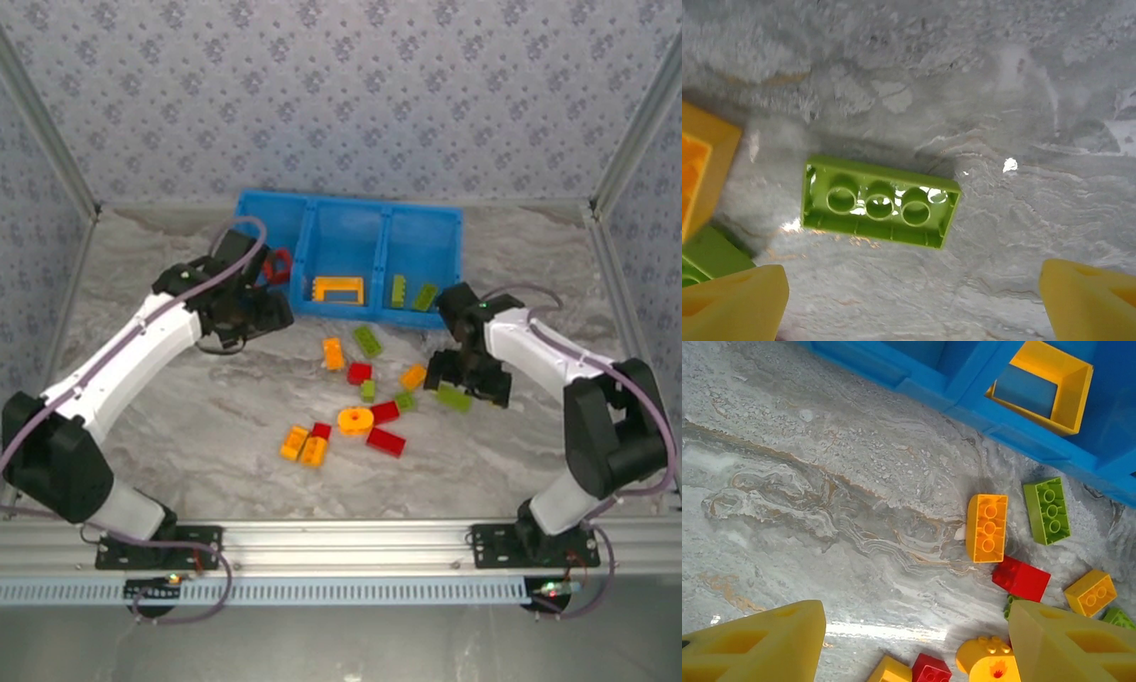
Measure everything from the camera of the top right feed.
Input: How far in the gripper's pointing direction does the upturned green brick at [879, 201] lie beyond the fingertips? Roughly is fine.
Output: 4 centimeters
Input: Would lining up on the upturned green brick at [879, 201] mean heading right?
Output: no
